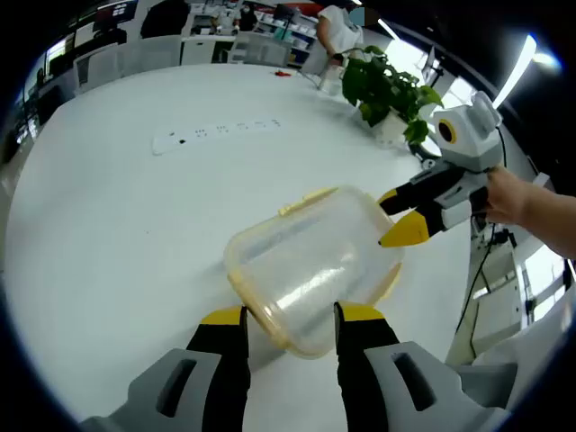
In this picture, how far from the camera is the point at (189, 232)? 18.6 cm.
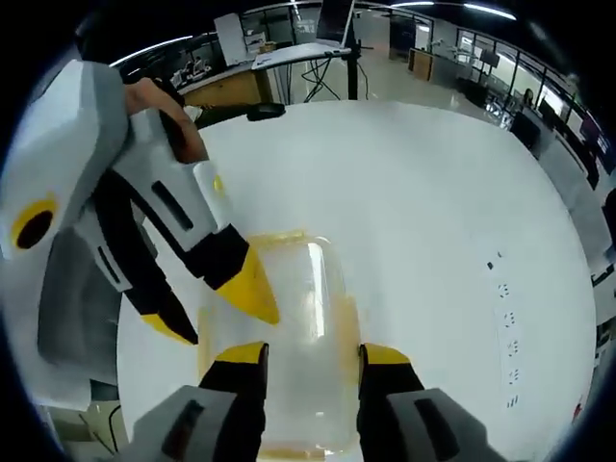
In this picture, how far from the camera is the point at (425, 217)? 24.6 cm.
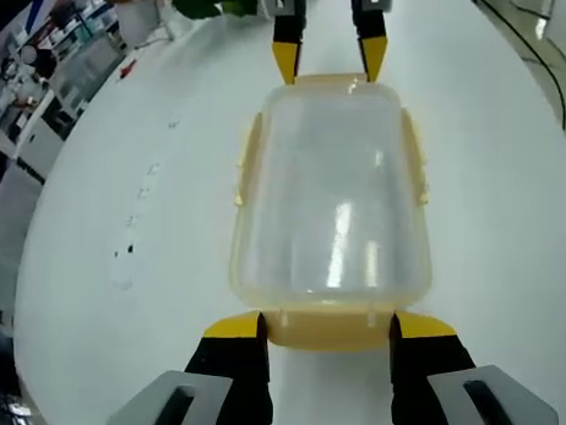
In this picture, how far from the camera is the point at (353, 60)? 33.2 cm.
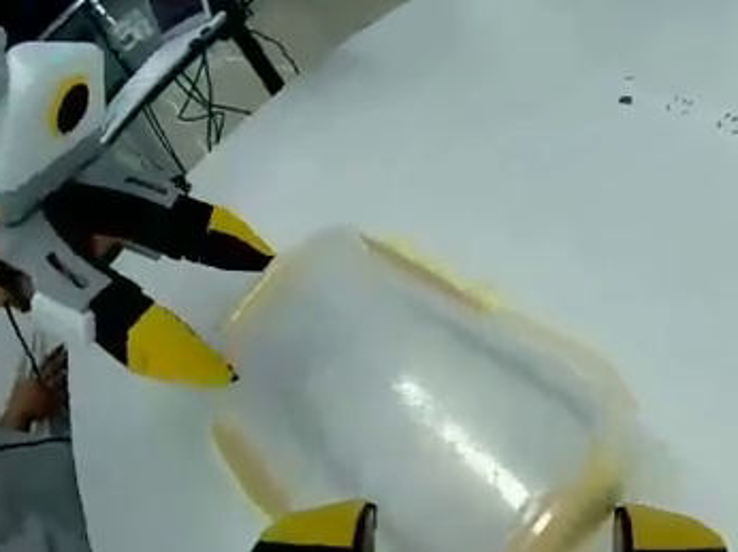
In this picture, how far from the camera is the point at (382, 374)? 24.5 cm.
